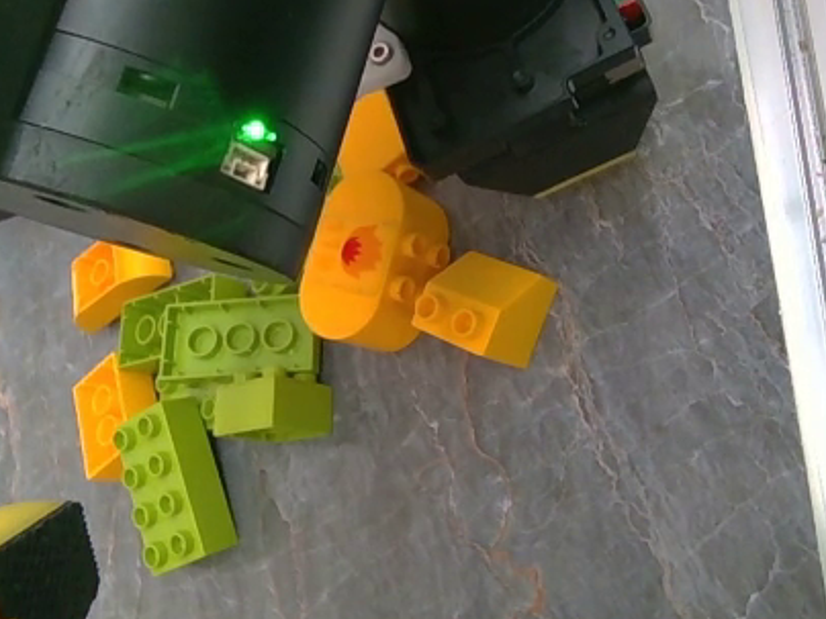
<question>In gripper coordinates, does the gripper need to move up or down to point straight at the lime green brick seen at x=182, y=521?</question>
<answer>down</answer>
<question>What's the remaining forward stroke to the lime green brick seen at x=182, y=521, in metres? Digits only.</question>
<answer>0.163</answer>
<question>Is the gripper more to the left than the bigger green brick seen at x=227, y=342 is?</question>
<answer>No</answer>
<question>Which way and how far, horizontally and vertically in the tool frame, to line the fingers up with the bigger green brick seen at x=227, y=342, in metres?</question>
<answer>left 0.102; down 0.105</answer>
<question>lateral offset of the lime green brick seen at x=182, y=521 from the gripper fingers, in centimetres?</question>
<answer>left 11.6</answer>
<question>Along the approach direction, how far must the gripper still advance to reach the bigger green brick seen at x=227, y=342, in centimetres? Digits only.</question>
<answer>20.3</answer>
